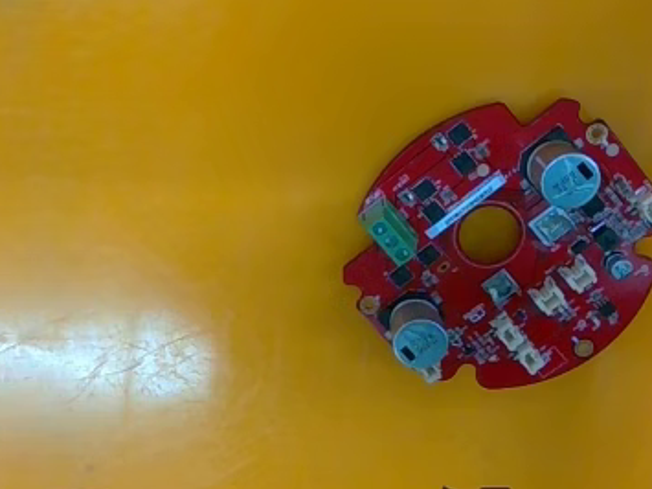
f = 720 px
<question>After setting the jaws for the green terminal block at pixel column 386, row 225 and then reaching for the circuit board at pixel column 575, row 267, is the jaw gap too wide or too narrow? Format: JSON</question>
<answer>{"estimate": "too narrow"}</answer>
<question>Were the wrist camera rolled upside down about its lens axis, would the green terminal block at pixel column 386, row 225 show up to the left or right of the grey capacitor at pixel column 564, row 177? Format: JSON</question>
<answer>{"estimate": "right"}</answer>
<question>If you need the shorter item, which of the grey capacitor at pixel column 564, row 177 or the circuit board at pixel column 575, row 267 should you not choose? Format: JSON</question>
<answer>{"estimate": "the circuit board"}</answer>
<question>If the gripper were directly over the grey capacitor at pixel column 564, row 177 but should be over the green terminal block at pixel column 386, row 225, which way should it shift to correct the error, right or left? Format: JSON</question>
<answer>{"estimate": "left"}</answer>
